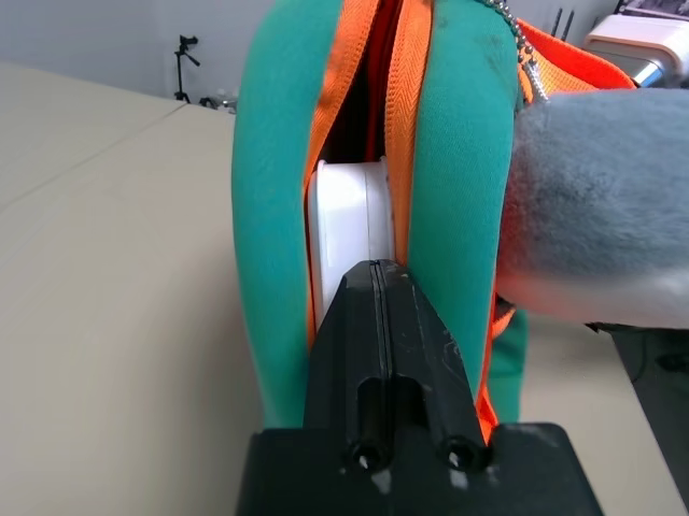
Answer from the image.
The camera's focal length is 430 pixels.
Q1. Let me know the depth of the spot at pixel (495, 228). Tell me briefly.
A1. It's roughly 114 mm from the lens.

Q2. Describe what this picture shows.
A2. A black gripper is at a white object in the opening of a green bag with orange trim on a beige table, with a fuzzy grey item hanging on the right.

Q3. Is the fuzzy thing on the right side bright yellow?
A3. No, the fuzzy thing on the right is grey.

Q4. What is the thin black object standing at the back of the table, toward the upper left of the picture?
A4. A small black tripod.

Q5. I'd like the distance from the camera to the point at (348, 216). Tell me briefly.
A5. It's 123 mm away.

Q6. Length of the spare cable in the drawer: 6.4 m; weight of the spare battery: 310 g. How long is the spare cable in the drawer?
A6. 6.4 m

